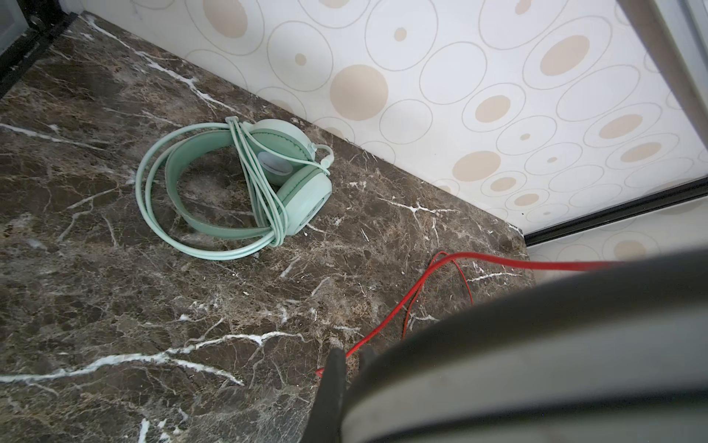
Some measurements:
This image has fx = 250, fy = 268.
[request] Tell me the distance between the camera and the point at column 240, row 65. [cm]
[reply] The camera is 40.8 centimeters from the point at column 240, row 65.
[request] How far apart are the mint green headphones at column 302, row 199 and the point at column 245, row 146 in real space, point to point in cm?
[reply] I get 9.6 centimeters.
[request] How far is the point at column 71, row 32 from where the picture was taken in cm?
[reply] 32.5 centimeters or so.
[request] Estimate depth: the mint green headphones at column 302, row 199. [cm]
[reply] It's about 31.4 centimeters away.
